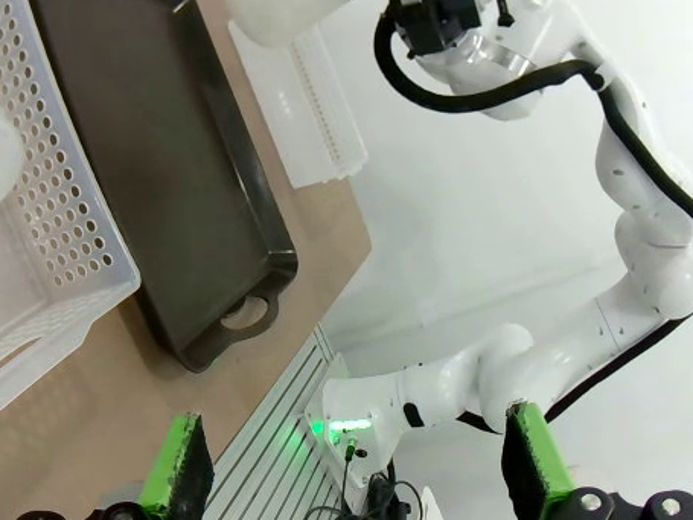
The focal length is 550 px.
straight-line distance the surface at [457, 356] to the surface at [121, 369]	736 mm.
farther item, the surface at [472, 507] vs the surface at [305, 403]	The surface at [472, 507].
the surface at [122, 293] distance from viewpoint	312 mm.
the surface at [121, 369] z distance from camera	388 mm.
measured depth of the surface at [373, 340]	2014 mm.
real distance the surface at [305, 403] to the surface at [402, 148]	996 mm.
